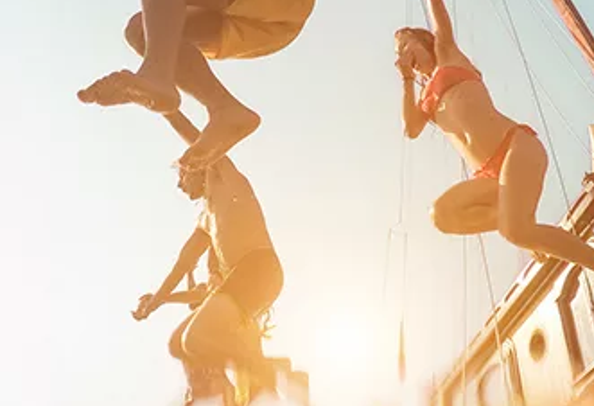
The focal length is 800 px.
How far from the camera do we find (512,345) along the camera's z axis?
6.57m

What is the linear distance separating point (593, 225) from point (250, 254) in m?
2.97

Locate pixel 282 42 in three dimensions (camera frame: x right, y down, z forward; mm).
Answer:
(-52, -569, 2815)

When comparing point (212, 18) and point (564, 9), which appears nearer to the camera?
point (212, 18)

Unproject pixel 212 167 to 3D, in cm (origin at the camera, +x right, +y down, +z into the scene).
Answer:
(-36, -15, 342)

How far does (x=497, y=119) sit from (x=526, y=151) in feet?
0.79

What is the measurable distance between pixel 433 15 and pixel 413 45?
0.65 ft

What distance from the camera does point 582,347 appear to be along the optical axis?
560cm

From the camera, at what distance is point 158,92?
7.41 ft

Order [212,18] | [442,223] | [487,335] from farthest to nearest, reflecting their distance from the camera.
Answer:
[487,335]
[442,223]
[212,18]

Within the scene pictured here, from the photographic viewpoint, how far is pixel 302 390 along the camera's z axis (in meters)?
3.80

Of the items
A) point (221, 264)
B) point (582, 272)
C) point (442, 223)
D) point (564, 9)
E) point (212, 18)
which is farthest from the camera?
point (564, 9)

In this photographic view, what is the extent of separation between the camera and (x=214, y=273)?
3.63 m

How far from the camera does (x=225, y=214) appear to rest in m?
3.40

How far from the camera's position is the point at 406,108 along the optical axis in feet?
14.4

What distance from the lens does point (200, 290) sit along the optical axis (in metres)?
3.96

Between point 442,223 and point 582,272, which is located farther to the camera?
point 582,272

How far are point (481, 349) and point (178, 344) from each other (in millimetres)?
4193

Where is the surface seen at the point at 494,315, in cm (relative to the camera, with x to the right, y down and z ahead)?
(167, 95, 677)

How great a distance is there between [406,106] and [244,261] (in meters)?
1.52

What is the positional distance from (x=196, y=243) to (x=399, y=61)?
1537 mm

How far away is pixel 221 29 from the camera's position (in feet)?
8.91
